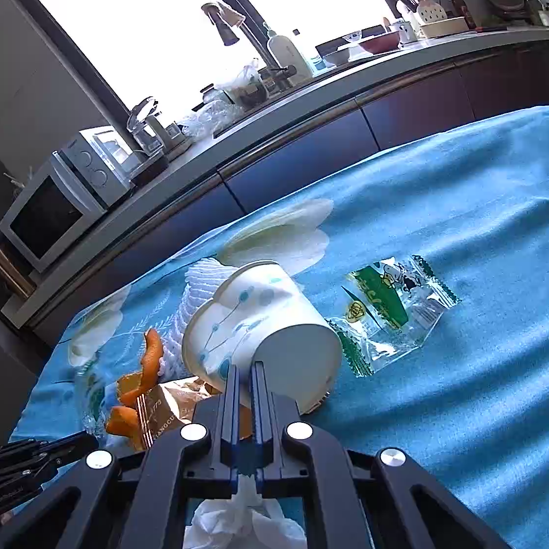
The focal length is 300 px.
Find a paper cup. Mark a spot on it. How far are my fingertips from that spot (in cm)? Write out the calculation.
Where the fingertips would meet: at (244, 382), depth ~ 12.9 cm
Paper cup: at (257, 317), depth ~ 13.4 cm
Ahead = object depth - fingertip depth = 13.4 - 12.9 = 0.5 cm
Right of the fingertips ~ 0.6 cm
Down from the fingertips ~ -2.9 cm
Straight-line distance = sqrt(ahead**2 + right**2 + down**2) = sqrt(0.5**2 + 0.6**2 + (-2.9)**2) = 3.0 cm
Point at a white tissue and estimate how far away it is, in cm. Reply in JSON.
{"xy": [240, 543], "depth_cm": 10.5}
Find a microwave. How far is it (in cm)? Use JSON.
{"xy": [58, 204], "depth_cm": 74.0}
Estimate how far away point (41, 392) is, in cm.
38.2
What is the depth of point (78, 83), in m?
0.819
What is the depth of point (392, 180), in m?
0.237
